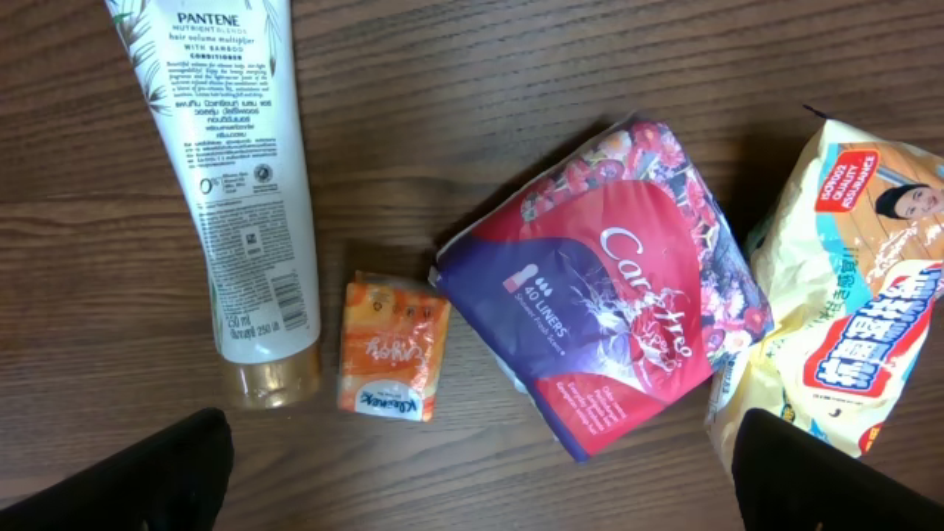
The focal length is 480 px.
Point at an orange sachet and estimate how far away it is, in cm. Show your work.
Position in the image: (393, 347)
Edge pixels: (382, 415), (401, 279)
Size in pixels = √((401 − 382)² + (415 − 279)²) = 137 px
Actual size ≈ 7.5 cm
Distance = focal length × actual size / size in pixels = 480 × 7.5 / 137 = 26.3 cm
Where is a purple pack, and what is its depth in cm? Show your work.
Position in the image: (614, 317)
Edge pixels: (531, 178), (679, 397)
Size in pixels = √((679 − 531)² + (397 − 178)²) = 264 px
Actual size ≈ 12.7 cm
Distance = focal length × actual size / size in pixels = 480 × 12.7 / 264 = 23.1 cm
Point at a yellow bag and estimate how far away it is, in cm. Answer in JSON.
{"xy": [857, 325], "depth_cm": 24.1}
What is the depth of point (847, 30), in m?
0.239
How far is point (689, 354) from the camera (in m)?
0.224
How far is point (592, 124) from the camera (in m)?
0.245
